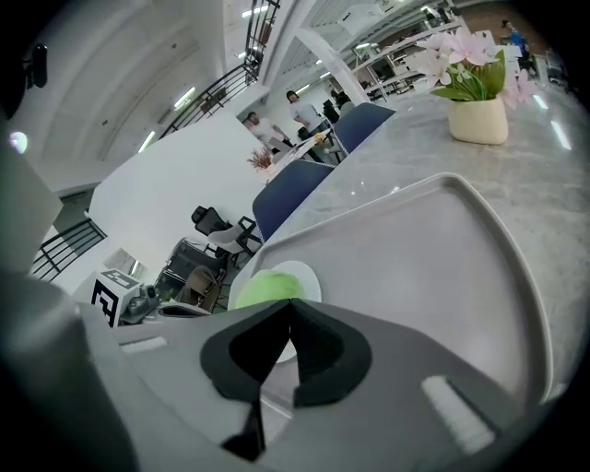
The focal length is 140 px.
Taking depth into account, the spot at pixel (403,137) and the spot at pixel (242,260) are 254.5 cm apart.
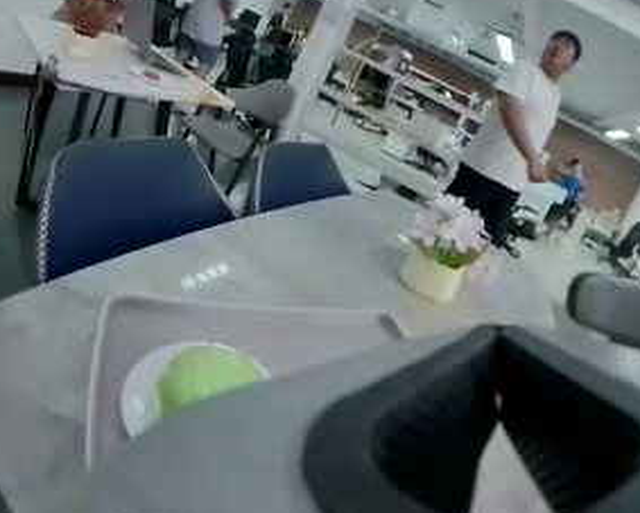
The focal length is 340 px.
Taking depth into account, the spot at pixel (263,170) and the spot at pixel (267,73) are 300.0 cm apart.
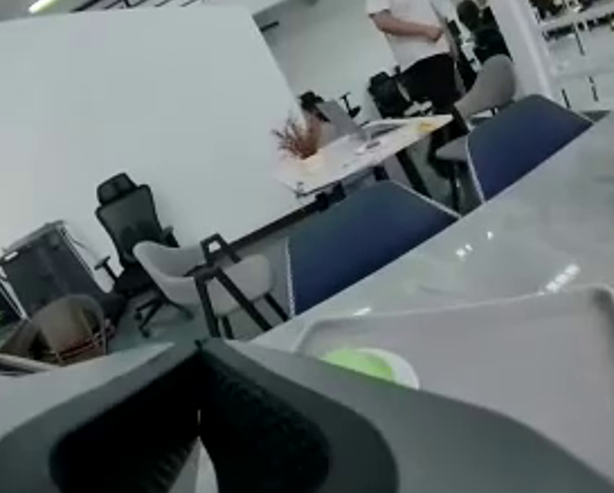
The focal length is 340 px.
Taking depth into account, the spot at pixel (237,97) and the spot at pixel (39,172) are 207.1 cm apart.
